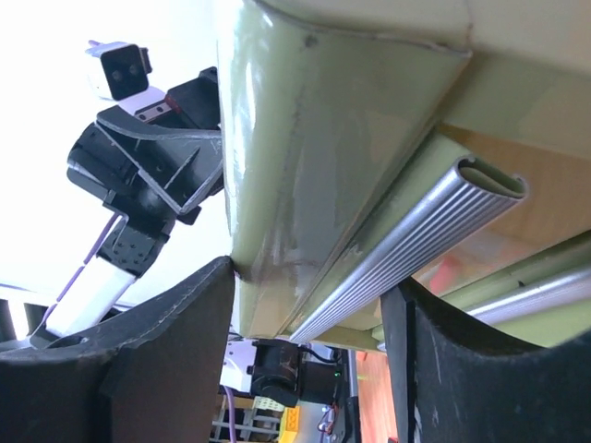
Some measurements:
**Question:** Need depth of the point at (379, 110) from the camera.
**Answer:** around 5.7 cm

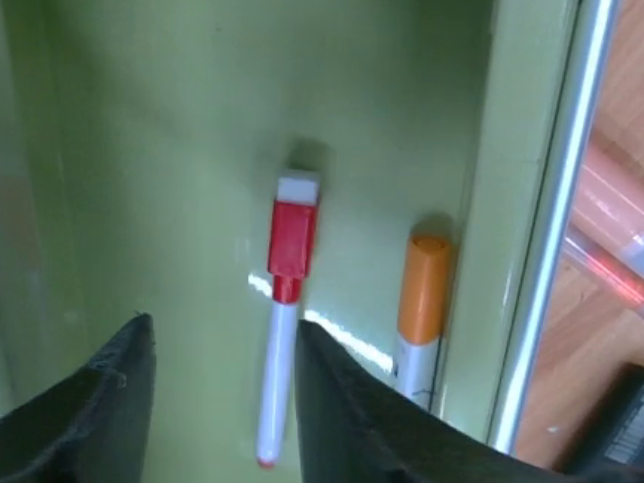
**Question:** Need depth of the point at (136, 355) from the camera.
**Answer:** around 11.8 cm

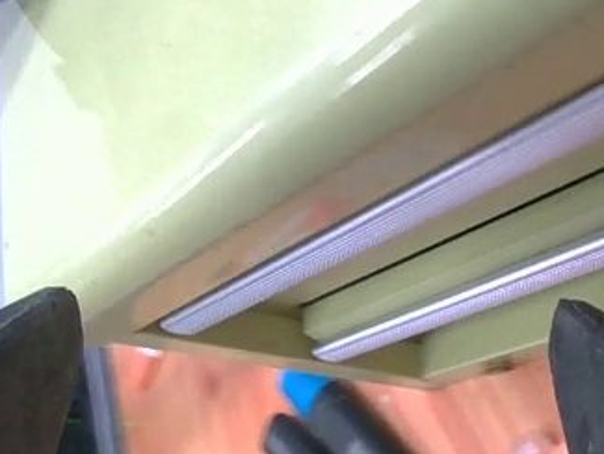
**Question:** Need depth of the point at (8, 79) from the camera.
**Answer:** around 26.1 cm

